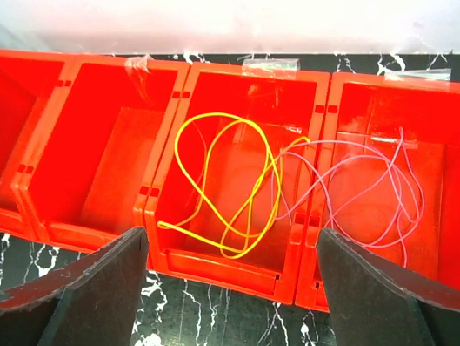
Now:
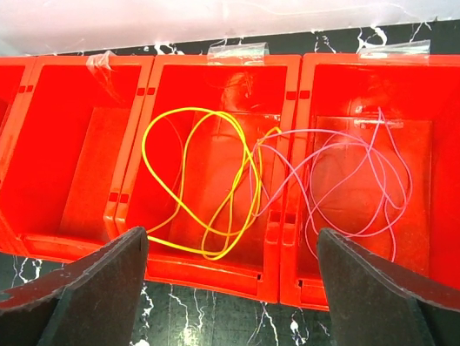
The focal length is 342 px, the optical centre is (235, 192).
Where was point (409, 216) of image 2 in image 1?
[419, 232]
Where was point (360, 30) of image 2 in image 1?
[380, 57]
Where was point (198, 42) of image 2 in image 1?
[226, 54]
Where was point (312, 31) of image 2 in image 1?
[335, 54]
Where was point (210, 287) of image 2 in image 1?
[227, 284]
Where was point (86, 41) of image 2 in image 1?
[119, 45]
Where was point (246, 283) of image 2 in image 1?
[264, 283]
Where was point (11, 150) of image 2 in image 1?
[46, 139]
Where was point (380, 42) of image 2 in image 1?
[399, 68]
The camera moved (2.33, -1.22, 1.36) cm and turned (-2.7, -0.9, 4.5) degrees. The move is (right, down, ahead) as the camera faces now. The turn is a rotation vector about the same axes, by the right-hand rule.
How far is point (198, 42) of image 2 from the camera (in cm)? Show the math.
In image 1: (226, 54)
Lens distortion: small
Without the rotation = (226, 54) rotated by (2.7, 0.9, -4.5) degrees = (220, 36)
Shift in x = 220 − 198 = 22 px
Pixels from centre = 220 − 235 = -15 px
Depth = (focal length × move right − pixels from centre × move ahead) ÷ shift = (342 × 2.33 − (-15) × 1.36) ÷ 22 = (796.86 − (-20.4)) ÷ 22 = 817.26 ÷ 22 = 37.1 cm
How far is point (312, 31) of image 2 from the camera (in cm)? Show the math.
In image 1: (335, 54)
Lens distortion: small
Without the rotation = (335, 54) rotated by (2.7, 0.9, -4.5) degrees = (331, 26)
Shift in x = 331 − 312 = 19 px
Pixels from centre = 331 − 235 = 96 px
Depth = (focal length × move right − pixels from centre × move ahead) ÷ shift = (342 × 2.33 − 96 × 1.36) ÷ 19 = (796.86 − 130.56) ÷ 19 = 666.3 ÷ 19 = 35.1 cm
